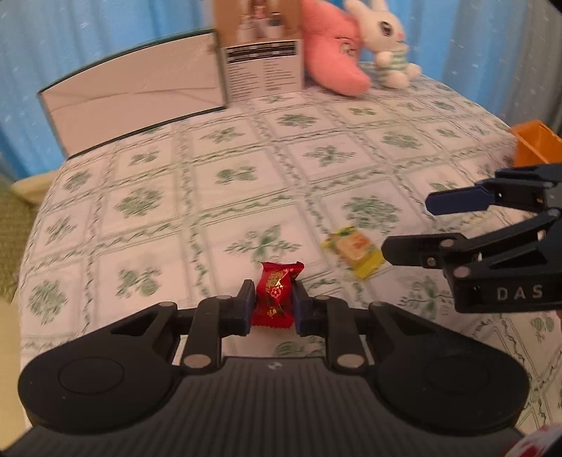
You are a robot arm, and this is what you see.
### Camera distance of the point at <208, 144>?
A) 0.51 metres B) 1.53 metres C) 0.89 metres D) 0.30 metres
D

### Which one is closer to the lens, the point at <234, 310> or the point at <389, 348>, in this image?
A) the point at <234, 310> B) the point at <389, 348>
B

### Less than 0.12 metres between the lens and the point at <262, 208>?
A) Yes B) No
B

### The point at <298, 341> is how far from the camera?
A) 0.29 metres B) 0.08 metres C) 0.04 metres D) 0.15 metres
D

